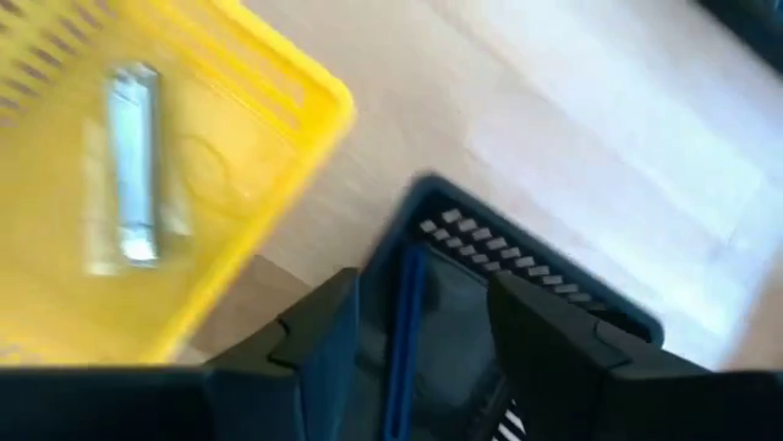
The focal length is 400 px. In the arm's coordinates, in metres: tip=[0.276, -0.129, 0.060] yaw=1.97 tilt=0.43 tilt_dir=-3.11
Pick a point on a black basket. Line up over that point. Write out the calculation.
Black basket: at (456, 316)
Spot straight below the gripper: (388, 266)
Gap right in the image ≈ 0.032 m
Gap up in the image ≈ -0.023 m
Image right, in the arm's axes = (cos(yaw), sin(yaw)) = (cos(1.97), sin(1.97)) = (-0.389, 0.921)
Image up, in the arm's axes = (-sin(yaw), cos(yaw)) = (-0.921, -0.389)
Move = gap right × image right + gap up × image up = 0.032 × (-0.389, 0.921) + (-0.023) × (-0.921, -0.389) = (0.009, 0.038) m
New position = tip + move = (0.276, -0.129) + (0.009, 0.038) = (0.285, -0.091) m
Length of the move = √(0.009² + 0.038²) = 0.039 m
Lined up before moving (within 0.02 m)? 0.039 ≥ 0.02, so no
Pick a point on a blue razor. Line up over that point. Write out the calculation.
Blue razor: at (404, 331)
Spot straight below the gripper: (388, 266)
Gap right in the image ≈ 0.006 m
Gap up in the image ≈ -0.029 m
Image right, in the arm's axes = (cos(yaw), sin(yaw)) = (cos(1.97), sin(1.97)) = (-0.389, 0.921)
Image up, in the arm's axes = (-sin(yaw), cos(yaw)) = (-0.921, -0.389)
Move = gap right × image right + gap up × image up = 0.006 × (-0.389, 0.921) + (-0.029) × (-0.921, -0.389) = (0.024, 0.017) m
New position = tip + move = (0.276, -0.129) + (0.024, 0.017) = (0.300, -0.112) m
Length of the move = √(0.024² + 0.017²) = 0.029 m
Lined up before moving (within 0.02 m)? 0.029 ≥ 0.02, so no
